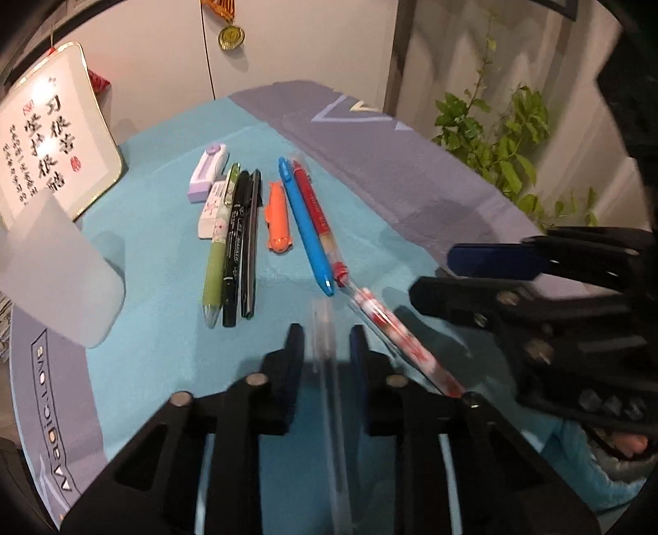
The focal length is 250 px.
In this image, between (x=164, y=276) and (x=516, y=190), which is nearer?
(x=164, y=276)

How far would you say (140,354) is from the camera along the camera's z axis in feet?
0.388

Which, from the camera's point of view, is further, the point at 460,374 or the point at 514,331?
the point at 460,374

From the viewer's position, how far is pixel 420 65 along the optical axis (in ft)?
1.922

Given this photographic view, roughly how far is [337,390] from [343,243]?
95 mm

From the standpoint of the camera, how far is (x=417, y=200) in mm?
199

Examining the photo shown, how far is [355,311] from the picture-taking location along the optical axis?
0.143 metres

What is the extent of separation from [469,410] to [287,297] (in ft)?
0.372

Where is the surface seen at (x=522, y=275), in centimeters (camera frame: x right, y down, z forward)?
(9.6, 0.3, 9.9)

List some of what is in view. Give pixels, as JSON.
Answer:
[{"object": "frosted cup", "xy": [54, 268]}, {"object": "clear pen", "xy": [325, 325]}]

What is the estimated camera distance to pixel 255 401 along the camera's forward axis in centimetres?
7.0

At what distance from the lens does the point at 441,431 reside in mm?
63

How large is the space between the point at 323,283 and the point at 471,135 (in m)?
0.429

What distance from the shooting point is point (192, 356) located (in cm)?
12.3

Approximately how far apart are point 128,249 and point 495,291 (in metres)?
0.244

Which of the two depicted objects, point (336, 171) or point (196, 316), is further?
point (336, 171)

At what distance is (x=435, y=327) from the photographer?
0.452ft

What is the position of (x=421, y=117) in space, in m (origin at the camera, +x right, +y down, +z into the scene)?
(0.316, -0.528, 0.726)
